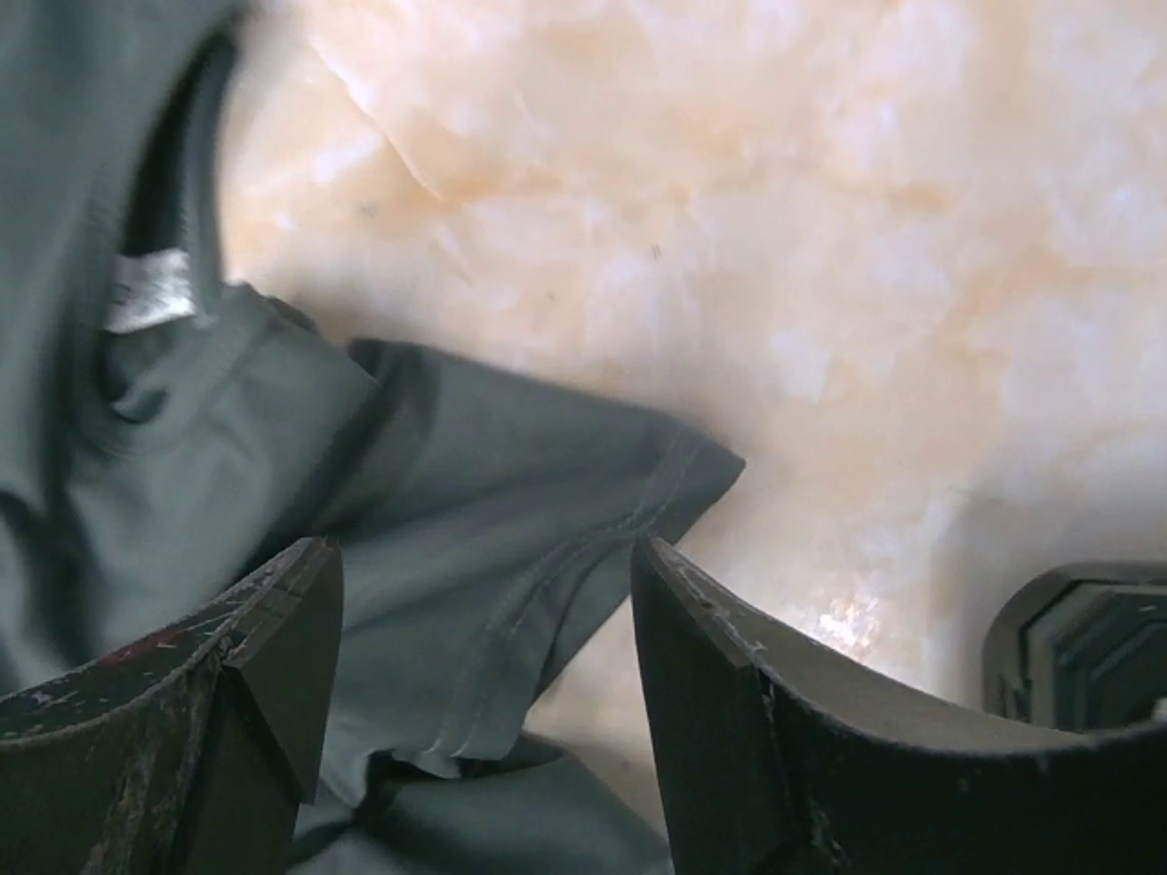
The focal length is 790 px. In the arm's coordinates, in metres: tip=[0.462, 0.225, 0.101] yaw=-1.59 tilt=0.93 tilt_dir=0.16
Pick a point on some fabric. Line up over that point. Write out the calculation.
Fabric: pixel (37, 445)
Going straight down, the gripper lands at: (547, 525)
Offset right in the picture ≈ -0.147 m
Offset up in the picture ≈ 0.022 m
Picture right, in the arm's axes = (cos(yaw), sin(yaw)) = (cos(-1.59), sin(-1.59)) = (-0.019, -1.000)
Picture up, in the arm's axes = (-sin(yaw), cos(yaw)) = (1.000, -0.019)
Move = offset right × picture right + offset up × picture up = -0.147 × (-0.019, -1.000) + 0.022 × (1.000, -0.019) = (0.025, 0.147) m
New position = tip + move = (0.462, 0.225) + (0.025, 0.147) = (0.487, 0.372) m
Distance to move = √(0.025² + 0.147²) = 0.149 m
Lined up before moving (within 0.02 m)? 0.149 ≥ 0.02, so no
